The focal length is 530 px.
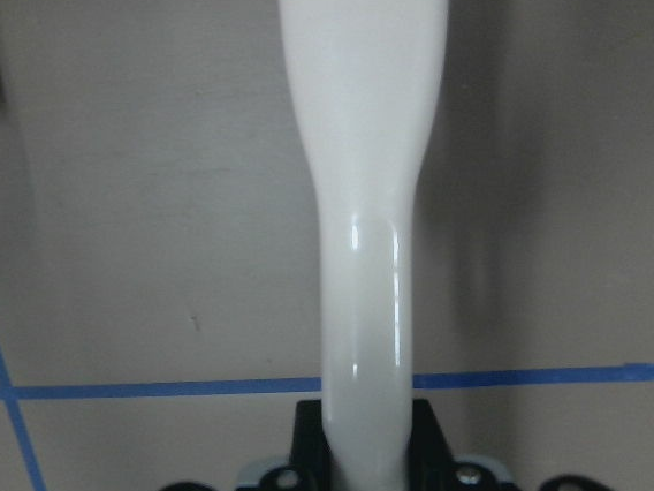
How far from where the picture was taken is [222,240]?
29.2 centimetres

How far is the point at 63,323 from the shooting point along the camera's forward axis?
1.058ft

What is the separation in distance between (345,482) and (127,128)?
217 mm

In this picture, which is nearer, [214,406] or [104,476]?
[214,406]

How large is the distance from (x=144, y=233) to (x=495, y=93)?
0.650ft

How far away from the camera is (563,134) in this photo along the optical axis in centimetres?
25.4

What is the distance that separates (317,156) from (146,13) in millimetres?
176

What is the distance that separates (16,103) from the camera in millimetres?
278

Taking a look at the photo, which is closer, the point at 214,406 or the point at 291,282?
the point at 291,282

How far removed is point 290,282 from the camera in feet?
0.972

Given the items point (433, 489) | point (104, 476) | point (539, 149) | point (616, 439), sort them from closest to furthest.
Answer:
point (433, 489) < point (539, 149) < point (616, 439) < point (104, 476)

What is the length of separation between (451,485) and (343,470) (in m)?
0.032

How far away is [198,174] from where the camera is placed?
28.1 centimetres

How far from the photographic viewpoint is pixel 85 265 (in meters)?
0.308

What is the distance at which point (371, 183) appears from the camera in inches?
4.95

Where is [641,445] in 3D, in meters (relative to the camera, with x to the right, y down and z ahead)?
(0.181, 0.115, 0.305)

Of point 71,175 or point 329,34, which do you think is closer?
point 329,34

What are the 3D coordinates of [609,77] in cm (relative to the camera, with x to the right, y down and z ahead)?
(13.0, -7.7, 24.3)

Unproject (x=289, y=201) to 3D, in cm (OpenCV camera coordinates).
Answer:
(-2.0, -2.3, 28.0)

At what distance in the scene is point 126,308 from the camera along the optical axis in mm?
314

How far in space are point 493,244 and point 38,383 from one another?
0.291 metres

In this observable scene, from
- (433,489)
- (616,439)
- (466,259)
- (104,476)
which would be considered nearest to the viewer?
(433,489)

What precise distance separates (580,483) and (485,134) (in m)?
0.184
